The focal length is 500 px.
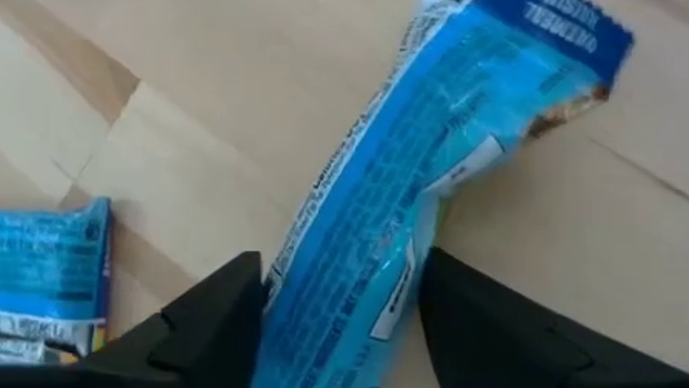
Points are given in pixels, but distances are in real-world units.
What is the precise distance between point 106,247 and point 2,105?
0.064 meters

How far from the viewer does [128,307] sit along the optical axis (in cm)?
12.5

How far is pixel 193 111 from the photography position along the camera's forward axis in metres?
0.127

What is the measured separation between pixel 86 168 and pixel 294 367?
0.274 feet

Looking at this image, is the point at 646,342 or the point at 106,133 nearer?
the point at 646,342

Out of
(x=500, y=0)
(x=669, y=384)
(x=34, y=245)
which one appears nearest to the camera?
(x=669, y=384)

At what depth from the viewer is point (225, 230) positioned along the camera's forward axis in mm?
122

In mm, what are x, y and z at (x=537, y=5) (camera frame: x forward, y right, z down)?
(85, 32, -31)

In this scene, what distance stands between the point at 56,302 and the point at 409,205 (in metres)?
0.085

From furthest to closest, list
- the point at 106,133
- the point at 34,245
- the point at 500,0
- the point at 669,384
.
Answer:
the point at 106,133
the point at 34,245
the point at 500,0
the point at 669,384

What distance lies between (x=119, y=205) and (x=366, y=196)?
0.249 ft

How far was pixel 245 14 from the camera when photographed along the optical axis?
0.127 metres

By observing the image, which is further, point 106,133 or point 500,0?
point 106,133

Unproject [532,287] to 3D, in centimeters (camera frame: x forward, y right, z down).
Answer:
(10.6, 3.8, 1.9)

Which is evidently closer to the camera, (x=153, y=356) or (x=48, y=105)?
(x=153, y=356)

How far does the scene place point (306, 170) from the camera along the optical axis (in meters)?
0.119

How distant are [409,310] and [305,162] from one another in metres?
0.044

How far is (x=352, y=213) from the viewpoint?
9.0 centimetres

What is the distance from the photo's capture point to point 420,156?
3.42 inches

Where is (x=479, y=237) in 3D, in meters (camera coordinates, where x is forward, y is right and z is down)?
(0.109, 0.028, 0.009)

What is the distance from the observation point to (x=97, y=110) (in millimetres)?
134

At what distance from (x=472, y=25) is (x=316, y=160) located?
48 mm

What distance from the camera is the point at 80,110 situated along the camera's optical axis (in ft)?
0.444
